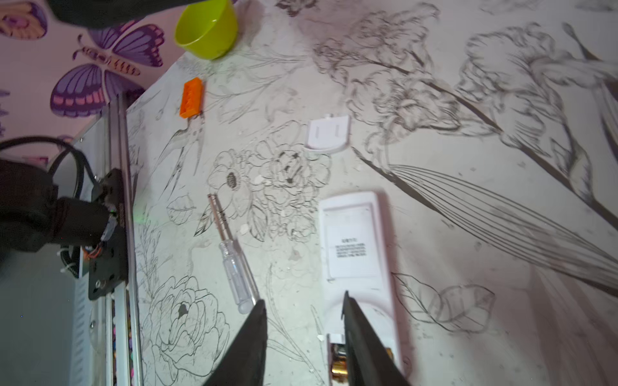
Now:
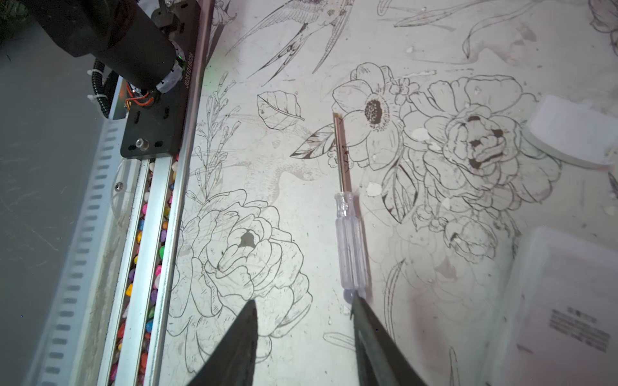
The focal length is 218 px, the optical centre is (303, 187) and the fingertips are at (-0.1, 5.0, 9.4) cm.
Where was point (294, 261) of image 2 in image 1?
[212, 307]
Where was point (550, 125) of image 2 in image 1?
[313, 138]
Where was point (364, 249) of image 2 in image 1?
[248, 271]
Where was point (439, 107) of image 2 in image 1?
[263, 157]
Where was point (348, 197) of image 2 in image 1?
[230, 243]
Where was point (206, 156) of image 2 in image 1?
[145, 267]
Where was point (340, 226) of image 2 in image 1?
[228, 265]
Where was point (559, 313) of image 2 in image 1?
[339, 246]
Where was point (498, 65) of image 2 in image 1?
[285, 117]
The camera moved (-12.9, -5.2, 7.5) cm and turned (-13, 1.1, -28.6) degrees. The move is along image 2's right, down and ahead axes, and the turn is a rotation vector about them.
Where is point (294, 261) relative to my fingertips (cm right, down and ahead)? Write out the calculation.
Same point in image 1: (212, 307)
Lens distortion: small
Corrected for the turn = (212, 307) rotated by (13, -1.1, 28.6) degrees = (181, 198)
Disparity in x = 181 - 294 = -113 px
Pixels from centre = 181 - 303 = -122 px
Depth = (focal length * move right - pixels from centre * move ahead) / disparity = (218 * (-12.9) - (-122) * 7.5) / (-113) = (-2812.2 - (-915)) / (-113) = -1897.2 / (-113) = 16.8 cm
Right of the camera ≈ -0.7 cm
Down from the camera ≈ 5.3 cm
Offset = (right, down, depth) - fingertips = (-0.7, 5.3, 16.8) - (-0.1, 5.0, 9.4) = (-0.6, 0.3, 7.4) cm
Would closing now pinch that exact spot? no
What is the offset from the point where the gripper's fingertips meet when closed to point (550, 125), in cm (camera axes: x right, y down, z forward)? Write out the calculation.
Same point in image 1: (313, 138)
Lens distortion: small
Corrected for the turn = (313, 138) rotated by (13, -1.1, 28.6) degrees = (346, 96)
Disparity in x = 346 - 550 = -204 px
Pixels from centre = 346 - 303 = 43 px
Depth = (focal length * move right - pixels from centre * move ahead) / disparity = (218 * (-12.9) - 43 * 7.5) / (-204) = (-2812.2 - 322.5) / (-204) = -3134.7 / (-204) = 15.4 cm
Right of the camera ≈ 17.5 cm
Down from the camera ≈ -4.1 cm
Offset = (right, down, depth) - fingertips = (17.5, -4.1, 15.4) - (-0.1, 5.0, 9.4) = (17.6, -9.1, 6.0) cm
Would closing now pinch that exact spot? no
